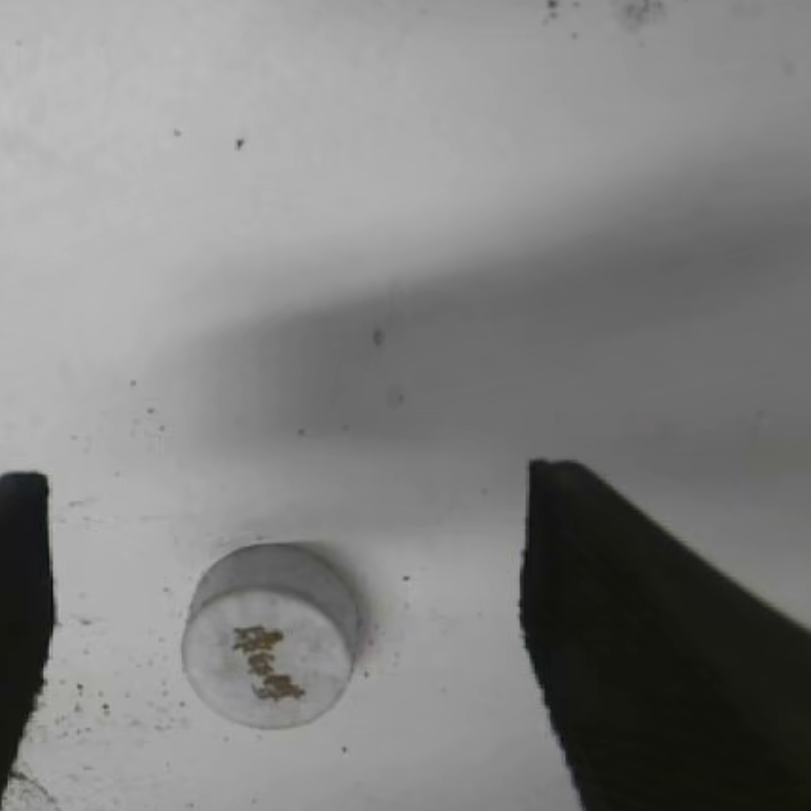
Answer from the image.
How wide does the hand have to open to take the small round silvery-white ribbed cap located at (271, 626)? -> 1.1 inches.
